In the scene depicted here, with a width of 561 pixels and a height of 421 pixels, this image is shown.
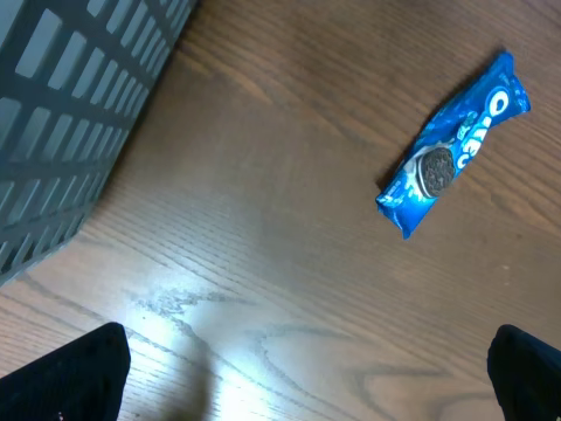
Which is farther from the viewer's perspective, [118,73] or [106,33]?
[118,73]

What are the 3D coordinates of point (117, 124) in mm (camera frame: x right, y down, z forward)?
(-124, -66, 298)

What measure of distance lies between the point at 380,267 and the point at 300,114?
0.171 metres

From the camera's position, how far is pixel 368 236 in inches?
14.76

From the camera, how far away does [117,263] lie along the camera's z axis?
0.365 m

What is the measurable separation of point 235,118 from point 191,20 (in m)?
0.095

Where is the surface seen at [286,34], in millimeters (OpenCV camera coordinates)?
(7, -164, 353)

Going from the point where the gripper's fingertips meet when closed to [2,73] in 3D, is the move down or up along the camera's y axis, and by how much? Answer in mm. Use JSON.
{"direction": "up", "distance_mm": 84}

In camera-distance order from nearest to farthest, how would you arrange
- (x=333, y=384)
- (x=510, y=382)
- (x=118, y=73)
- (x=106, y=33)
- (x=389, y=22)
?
(x=510, y=382)
(x=106, y=33)
(x=118, y=73)
(x=389, y=22)
(x=333, y=384)

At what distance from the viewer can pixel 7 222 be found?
0.203 m

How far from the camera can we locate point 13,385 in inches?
2.68

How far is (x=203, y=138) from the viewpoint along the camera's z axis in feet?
1.176

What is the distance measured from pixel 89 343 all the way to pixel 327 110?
0.314 metres

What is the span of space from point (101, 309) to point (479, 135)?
38.5 centimetres

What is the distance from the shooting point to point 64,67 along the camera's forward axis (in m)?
0.182

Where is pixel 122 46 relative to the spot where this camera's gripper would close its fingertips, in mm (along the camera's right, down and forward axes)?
(-99, -132, 136)

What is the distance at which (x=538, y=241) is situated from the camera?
15.12 inches

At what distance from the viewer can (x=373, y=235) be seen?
37.5 cm

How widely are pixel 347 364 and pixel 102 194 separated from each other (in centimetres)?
29.0

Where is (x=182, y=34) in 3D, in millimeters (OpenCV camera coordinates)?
(-88, -159, 349)

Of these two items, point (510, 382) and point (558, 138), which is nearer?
point (510, 382)

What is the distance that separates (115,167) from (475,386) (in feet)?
1.410

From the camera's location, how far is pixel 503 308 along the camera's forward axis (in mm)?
388

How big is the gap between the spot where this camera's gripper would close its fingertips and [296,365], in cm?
31.3

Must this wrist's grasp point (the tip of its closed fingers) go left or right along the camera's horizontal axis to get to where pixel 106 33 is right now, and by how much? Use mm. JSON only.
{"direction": "left", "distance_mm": 97}

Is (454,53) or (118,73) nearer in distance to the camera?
(118,73)

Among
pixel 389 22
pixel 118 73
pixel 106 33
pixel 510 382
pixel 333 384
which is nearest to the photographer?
pixel 510 382
